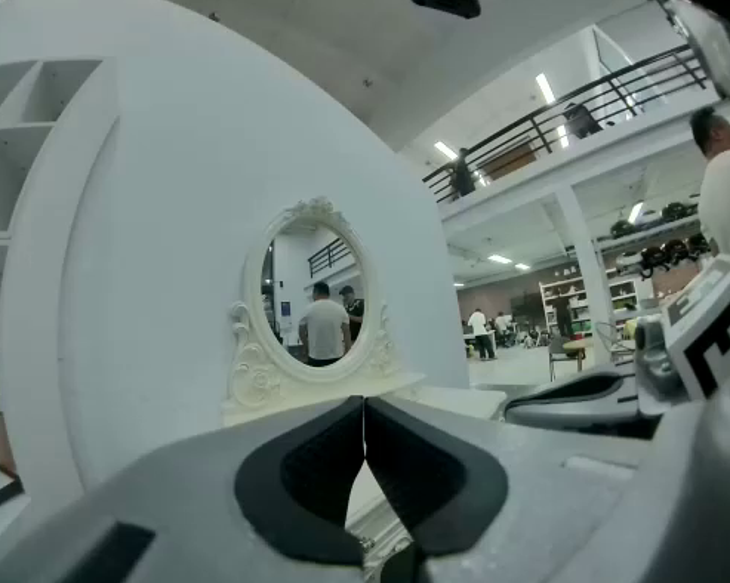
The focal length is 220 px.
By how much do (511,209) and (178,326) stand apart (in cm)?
413.6

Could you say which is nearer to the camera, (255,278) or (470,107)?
(255,278)

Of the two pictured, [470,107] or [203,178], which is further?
[470,107]

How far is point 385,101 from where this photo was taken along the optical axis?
13.451 ft

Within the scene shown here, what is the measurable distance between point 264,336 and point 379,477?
2.101 feet

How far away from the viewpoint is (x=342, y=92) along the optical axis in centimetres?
403.8

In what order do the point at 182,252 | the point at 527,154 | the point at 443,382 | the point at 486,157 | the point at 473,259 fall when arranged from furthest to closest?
the point at 473,259
the point at 486,157
the point at 527,154
the point at 443,382
the point at 182,252

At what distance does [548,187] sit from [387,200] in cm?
283.5

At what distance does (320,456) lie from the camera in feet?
0.235

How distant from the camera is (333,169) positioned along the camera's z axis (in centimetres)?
103.0

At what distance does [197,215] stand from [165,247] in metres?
0.153

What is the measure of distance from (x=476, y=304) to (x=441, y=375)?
578.4 centimetres

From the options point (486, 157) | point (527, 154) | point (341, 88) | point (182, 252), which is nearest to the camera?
point (182, 252)

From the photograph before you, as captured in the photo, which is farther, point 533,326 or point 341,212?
point 533,326

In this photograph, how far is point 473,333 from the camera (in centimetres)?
563.8

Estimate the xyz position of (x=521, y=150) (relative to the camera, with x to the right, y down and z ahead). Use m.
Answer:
(2.635, -2.362, 2.910)

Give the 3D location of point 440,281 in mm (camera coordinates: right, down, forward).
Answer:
(490, -62, 1407)

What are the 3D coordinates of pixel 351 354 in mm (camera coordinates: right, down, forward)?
(-52, 247, 854)

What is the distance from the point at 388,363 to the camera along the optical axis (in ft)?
3.052

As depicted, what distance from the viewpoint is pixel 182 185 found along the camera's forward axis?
0.591 meters

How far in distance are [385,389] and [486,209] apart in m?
3.850

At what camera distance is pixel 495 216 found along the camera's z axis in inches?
137.13

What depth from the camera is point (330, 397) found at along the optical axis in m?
0.746
